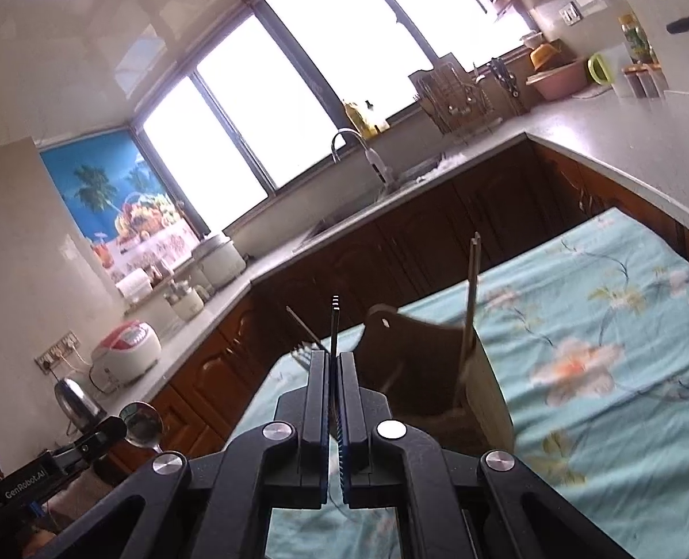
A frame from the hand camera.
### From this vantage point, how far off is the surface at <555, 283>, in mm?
448

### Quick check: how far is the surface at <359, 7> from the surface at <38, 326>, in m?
2.371

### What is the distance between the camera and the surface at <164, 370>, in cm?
116.8

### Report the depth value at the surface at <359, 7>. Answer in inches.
62.9

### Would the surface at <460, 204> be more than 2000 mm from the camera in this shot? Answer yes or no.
no

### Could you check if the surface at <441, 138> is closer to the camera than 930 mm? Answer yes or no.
no

